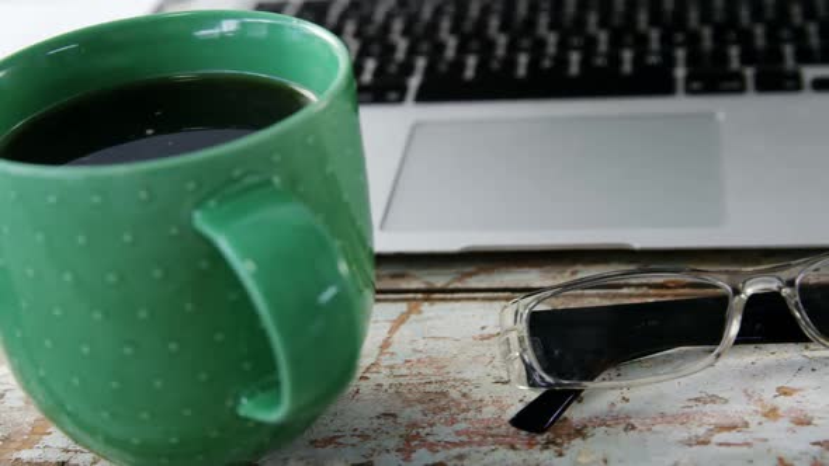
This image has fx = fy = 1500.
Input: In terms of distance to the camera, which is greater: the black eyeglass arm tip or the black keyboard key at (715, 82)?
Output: the black keyboard key
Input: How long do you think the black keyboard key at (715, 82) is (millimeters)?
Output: about 20 mm
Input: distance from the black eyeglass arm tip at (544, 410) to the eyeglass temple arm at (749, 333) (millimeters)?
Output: about 63 mm
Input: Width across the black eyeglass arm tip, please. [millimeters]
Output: about 8 mm
